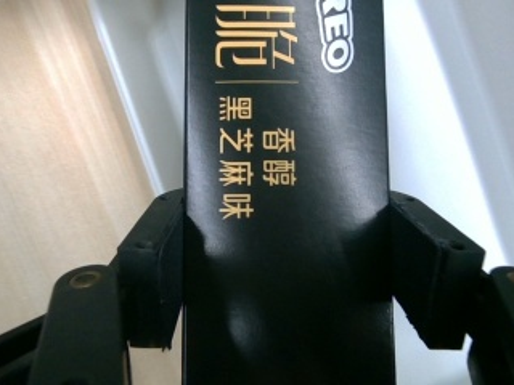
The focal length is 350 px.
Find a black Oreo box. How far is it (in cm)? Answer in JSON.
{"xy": [288, 265], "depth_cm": 8.8}
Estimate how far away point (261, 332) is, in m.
0.087
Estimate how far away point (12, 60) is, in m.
0.178
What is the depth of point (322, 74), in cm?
9.2
